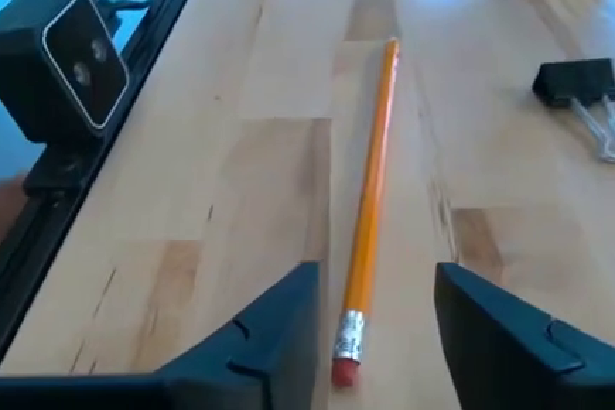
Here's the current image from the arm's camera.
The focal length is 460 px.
Operator: Which side edge of the image is the clip close to, right or left?
[A] right [B] left
Robot: A
Operator: Which edge of the image, left or right, is the clip closer to than the gripper is?
[A] left [B] right
Robot: B
